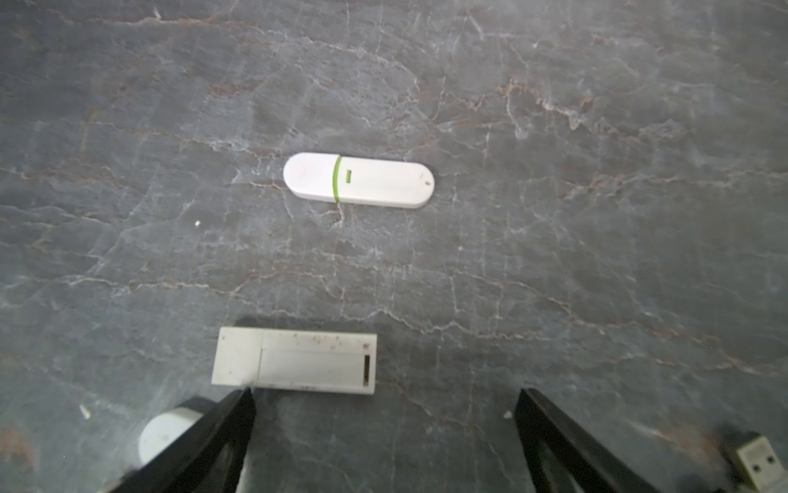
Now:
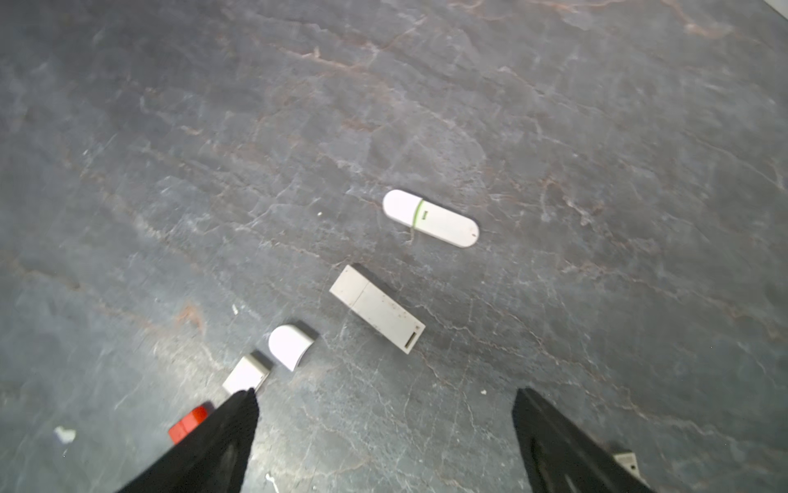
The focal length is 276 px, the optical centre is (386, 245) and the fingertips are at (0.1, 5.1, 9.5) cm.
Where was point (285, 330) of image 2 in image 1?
[167, 421]
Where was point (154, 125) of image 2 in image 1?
out of view
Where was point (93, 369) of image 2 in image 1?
out of view
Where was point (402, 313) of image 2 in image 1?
[336, 341]
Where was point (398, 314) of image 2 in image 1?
[330, 347]
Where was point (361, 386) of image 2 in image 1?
[314, 471]
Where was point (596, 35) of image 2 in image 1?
out of view
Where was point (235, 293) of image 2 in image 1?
[82, 385]
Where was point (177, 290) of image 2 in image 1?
out of view
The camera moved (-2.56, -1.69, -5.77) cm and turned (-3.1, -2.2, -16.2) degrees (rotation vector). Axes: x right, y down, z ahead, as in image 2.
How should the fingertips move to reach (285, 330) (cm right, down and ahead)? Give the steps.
In image 1: (167, 421)
Lens distortion: small
With the camera's turn undone = (167, 421) rotated by (3.1, 2.2, 16.2) degrees = (153, 334)
Shift in x = 153 - 285 = -132 px
Pixels from centre = 153 - 386 = -233 px
Depth = (focal length * move right - pixels from centre * move ahead) / shift = (276 * (-2.56) - (-233) * (-5.77)) / (-132) = (-706.56 - 1344.41) / (-132) = -2050.97 / (-132) = 15.5 cm
Right of the camera ≈ -5.6 cm
Down from the camera ≈ 4.5 cm
From the fingertips = (right, down, depth) - fingertips = (-5.6, 4.5, 15.5) - (0.1, 5.1, 9.5) = (-5.7, -0.6, 6.0) cm
Would the fingertips close on that exact spot? no
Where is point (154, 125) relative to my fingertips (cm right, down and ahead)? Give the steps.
In image 1: out of view, so can't triangulate
Depth by eye ≈ 18.0 cm
Right of the camera ≈ -15.2 cm
Down from the camera ≈ -7.3 cm
From the fingertips = (right, down, depth) - fingertips = (-15.2, -7.3, 18.0) - (0.1, 5.1, 9.5) = (-15.3, -12.4, 8.5) cm
Would the fingertips close on that exact spot? no
